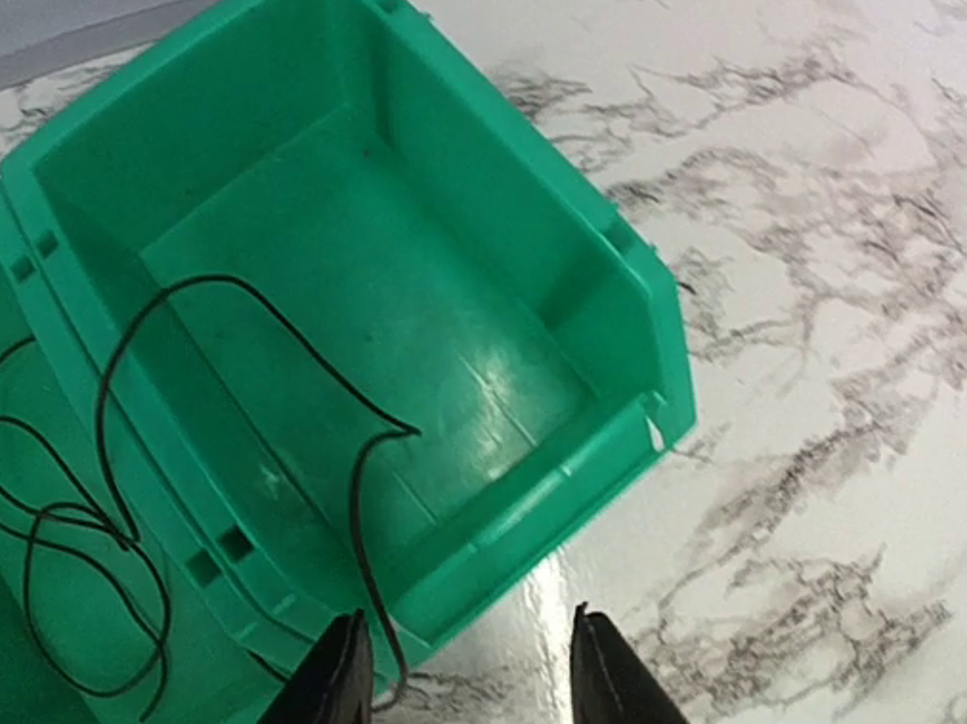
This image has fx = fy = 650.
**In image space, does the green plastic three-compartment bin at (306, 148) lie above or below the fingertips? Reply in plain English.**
In the shot, the green plastic three-compartment bin at (306, 148) is above the fingertips.

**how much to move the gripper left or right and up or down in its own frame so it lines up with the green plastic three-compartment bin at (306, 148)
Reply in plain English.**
You'd move 61 mm to the left and 45 mm up.

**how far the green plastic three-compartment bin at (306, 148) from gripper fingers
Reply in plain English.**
I estimate 190 mm.

